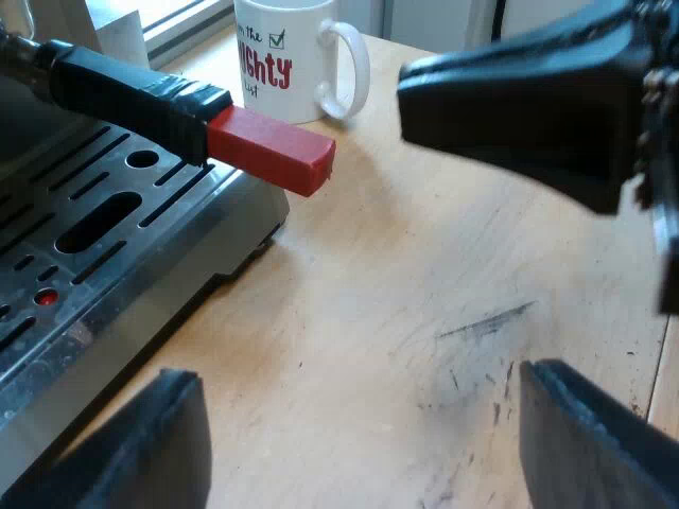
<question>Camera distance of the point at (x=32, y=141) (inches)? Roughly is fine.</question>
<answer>15 in</answer>
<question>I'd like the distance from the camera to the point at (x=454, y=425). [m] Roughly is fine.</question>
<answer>0.33 m</answer>
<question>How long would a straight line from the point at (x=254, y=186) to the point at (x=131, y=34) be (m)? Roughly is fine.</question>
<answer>0.20 m</answer>
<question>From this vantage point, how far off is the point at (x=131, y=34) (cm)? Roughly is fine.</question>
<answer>49 cm</answer>
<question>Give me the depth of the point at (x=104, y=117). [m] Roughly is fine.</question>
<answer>0.26 m</answer>
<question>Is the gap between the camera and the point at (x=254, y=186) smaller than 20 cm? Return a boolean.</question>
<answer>false</answer>
